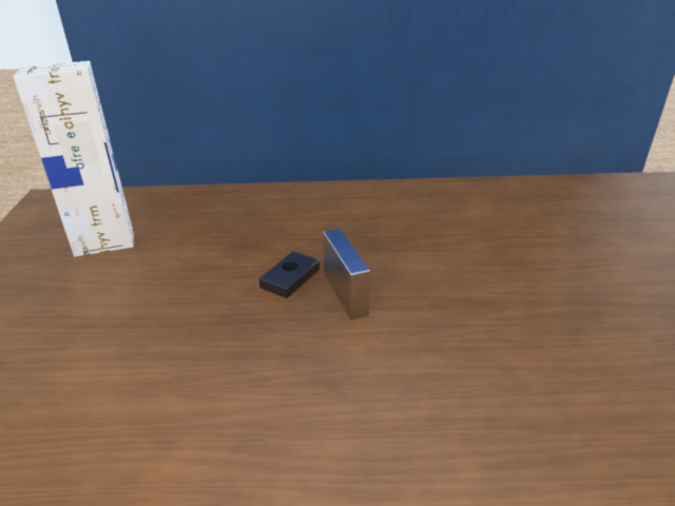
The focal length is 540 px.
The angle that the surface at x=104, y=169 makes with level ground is 90 deg.
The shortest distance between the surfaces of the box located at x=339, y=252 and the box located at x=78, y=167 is 23.2 centimetres.
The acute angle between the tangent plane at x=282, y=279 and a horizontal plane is 1 deg.
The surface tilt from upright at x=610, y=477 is 90 deg.
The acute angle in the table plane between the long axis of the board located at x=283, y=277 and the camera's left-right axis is 58 deg.
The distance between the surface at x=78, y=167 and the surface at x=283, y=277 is 24.4 centimetres.
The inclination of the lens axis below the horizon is 33 deg.
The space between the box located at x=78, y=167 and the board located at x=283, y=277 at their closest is 17.7 centimetres.
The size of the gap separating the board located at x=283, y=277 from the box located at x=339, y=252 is 1.0 centimetres.
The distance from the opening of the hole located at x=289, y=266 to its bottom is 0.7 centimetres.
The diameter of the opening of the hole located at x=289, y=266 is 1.8 centimetres.
